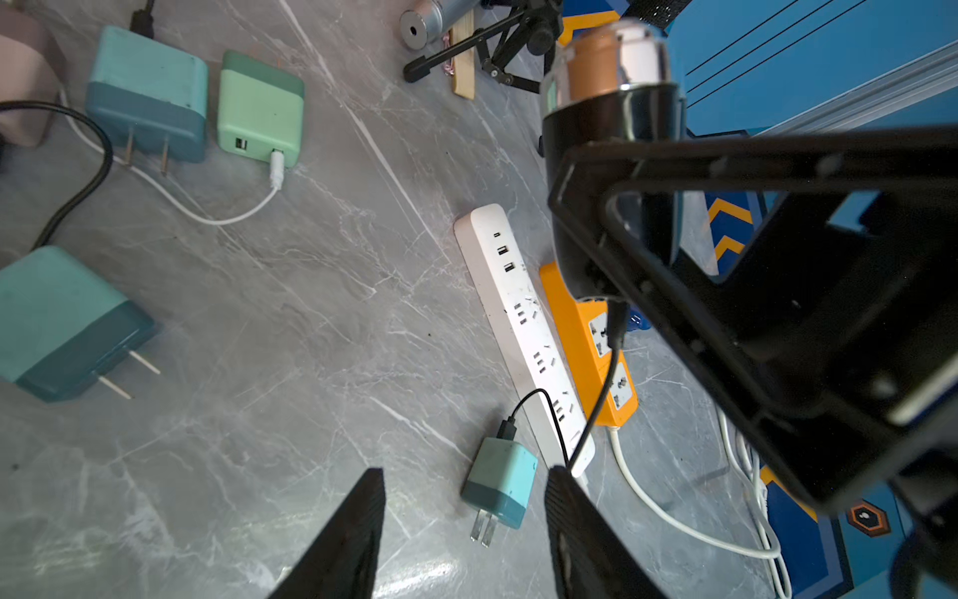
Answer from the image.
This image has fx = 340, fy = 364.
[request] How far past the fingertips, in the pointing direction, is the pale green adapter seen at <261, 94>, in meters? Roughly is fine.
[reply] 0.15 meters
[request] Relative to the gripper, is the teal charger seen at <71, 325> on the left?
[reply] yes
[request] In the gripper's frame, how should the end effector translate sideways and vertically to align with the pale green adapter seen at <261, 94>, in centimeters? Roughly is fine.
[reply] 12 centimeters to the left, 10 centimeters up
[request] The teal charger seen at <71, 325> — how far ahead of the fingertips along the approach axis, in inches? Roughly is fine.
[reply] 2 inches
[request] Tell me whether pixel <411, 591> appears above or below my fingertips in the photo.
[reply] below
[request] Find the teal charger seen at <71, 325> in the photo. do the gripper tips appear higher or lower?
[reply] lower
